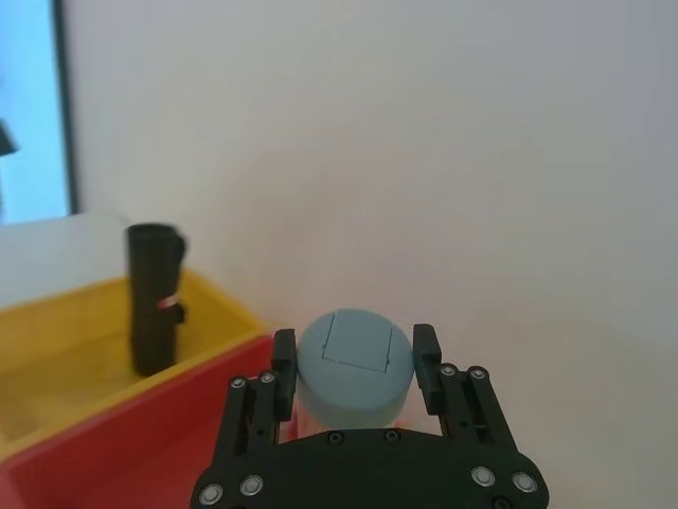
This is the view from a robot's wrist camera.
Prompt: From the camera's point of view, how much farther is the point at x=634, y=464 than the point at x=612, y=49, in cm? Return JSON.
Response: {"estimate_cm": 5.7}

Prompt: For the log: distance between the blue-lidded jar at pixel x=354, y=366 and the point at x=455, y=304, in cm? Return JSON.
Response: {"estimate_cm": 20.5}

Prompt: camera to the blue-lidded jar at pixel x=354, y=366 distance pls
I need it in cm. Return JSON.
Response: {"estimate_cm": 16.0}

